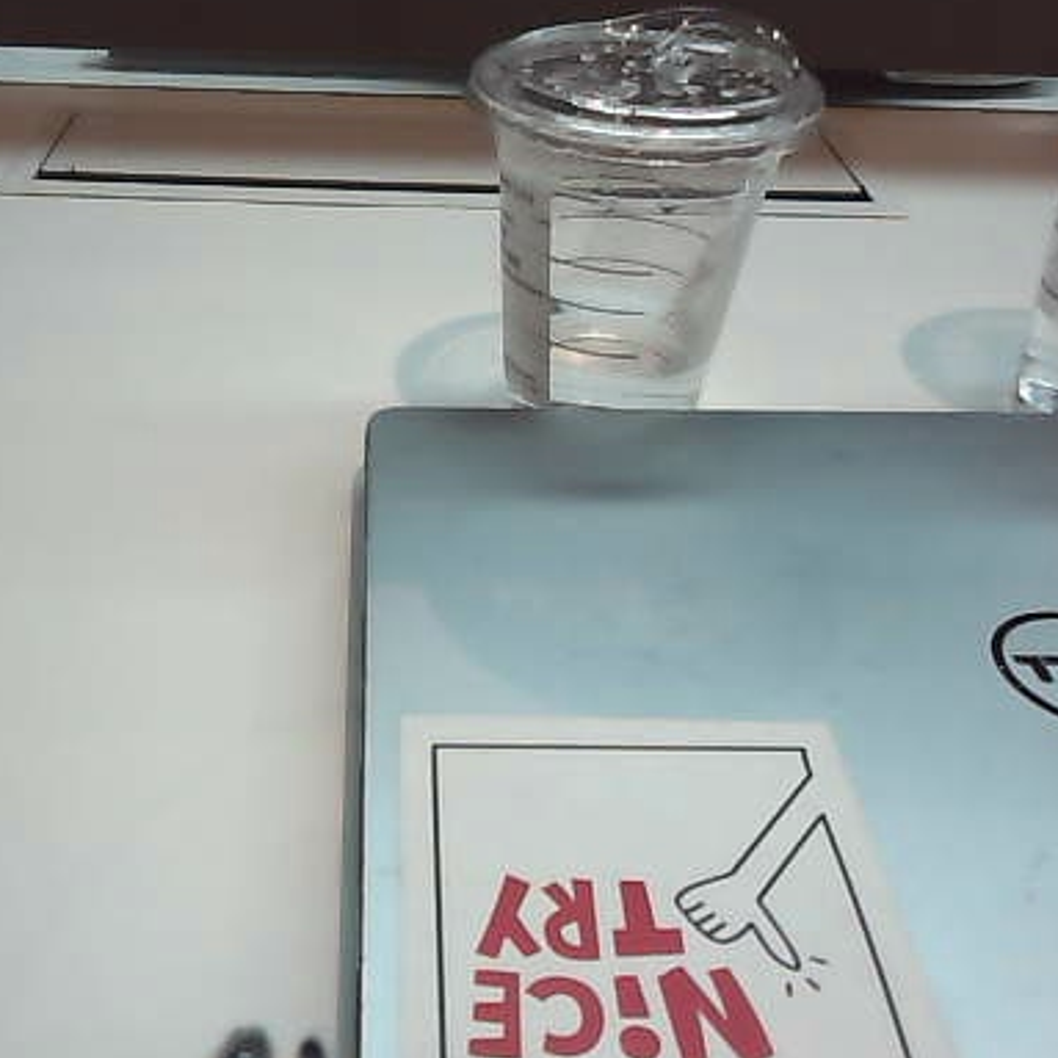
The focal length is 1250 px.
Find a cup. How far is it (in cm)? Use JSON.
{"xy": [645, 128], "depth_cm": 31.5}
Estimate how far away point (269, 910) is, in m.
0.249
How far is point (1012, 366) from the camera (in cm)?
44.4
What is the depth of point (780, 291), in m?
0.490
